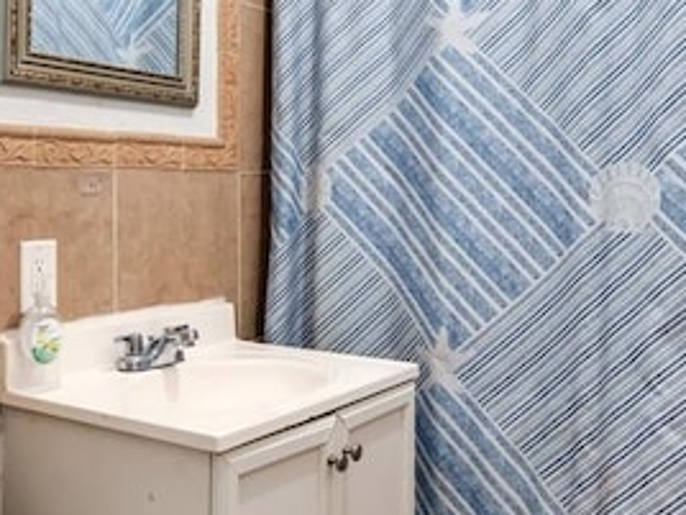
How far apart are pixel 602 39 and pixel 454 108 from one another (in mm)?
304

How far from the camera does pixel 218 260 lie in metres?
1.88

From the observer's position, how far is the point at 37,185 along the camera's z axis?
4.58 feet

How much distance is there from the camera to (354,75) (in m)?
1.88

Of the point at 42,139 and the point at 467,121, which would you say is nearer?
the point at 42,139

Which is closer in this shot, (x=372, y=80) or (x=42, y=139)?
(x=42, y=139)

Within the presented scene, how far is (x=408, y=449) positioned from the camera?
1.69 m

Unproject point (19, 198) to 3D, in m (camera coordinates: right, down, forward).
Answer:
(-0.54, -0.10, 1.36)

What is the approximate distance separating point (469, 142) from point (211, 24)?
2.01 feet

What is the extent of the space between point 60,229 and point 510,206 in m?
0.87

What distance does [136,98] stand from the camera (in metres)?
1.62

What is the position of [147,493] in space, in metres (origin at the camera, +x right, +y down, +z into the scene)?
(-0.29, 0.34, 1.24)

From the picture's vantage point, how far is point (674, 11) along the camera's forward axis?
5.16 feet

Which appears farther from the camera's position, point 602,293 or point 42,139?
point 602,293

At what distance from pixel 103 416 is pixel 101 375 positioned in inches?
10.3

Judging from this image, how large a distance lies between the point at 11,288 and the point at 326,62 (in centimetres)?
90

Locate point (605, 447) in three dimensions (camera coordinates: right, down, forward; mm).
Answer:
(472, 342, 1676)

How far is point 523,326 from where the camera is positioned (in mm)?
1728

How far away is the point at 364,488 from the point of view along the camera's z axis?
5.08ft

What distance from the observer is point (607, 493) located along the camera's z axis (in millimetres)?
1681

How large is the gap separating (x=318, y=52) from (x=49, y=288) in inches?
33.7
